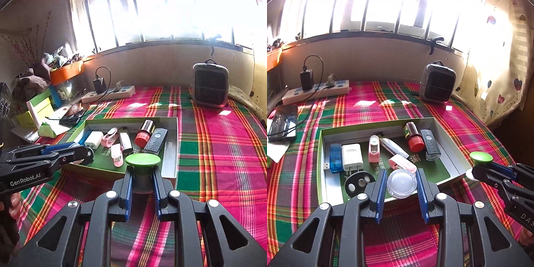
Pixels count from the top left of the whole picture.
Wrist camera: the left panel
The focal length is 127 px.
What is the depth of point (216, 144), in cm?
22.7
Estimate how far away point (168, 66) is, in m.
0.49
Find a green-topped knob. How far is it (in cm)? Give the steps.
Position in the image: (142, 160)
Opposite edges: (125, 160), (160, 160)
Apparent size = 160 - 125 = 35 px
Real size: about 3.2 cm
Depth = focal length * real size / apparent size = 127 * 3.2 / 35 = 11.6 cm
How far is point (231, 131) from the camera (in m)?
0.25
